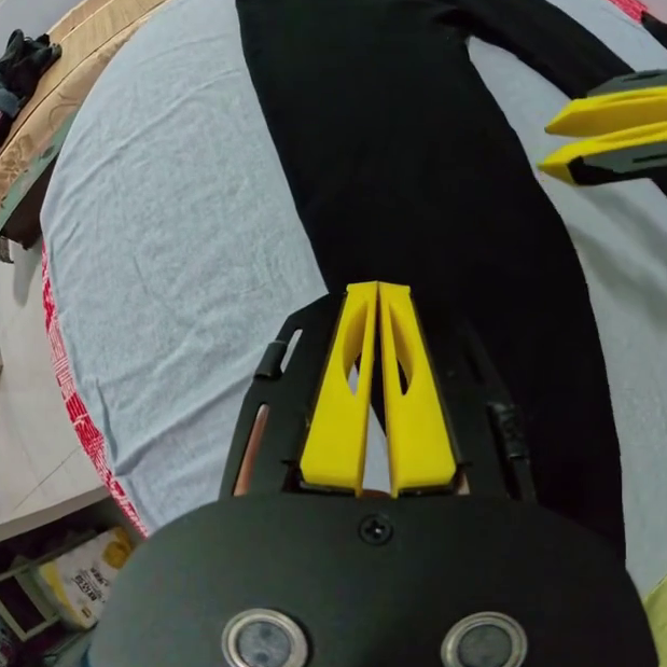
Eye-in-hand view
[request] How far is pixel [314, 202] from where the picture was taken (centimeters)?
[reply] It's 24.1 cm away.
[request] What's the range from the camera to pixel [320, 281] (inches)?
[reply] About 9.4 in from the camera.
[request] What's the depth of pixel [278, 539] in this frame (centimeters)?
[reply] It's 5.2 cm away.
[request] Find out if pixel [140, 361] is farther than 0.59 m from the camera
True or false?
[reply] False
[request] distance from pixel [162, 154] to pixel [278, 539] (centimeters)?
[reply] Roughly 36.4 cm in a straight line.
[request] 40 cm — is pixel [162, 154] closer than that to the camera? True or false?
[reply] True
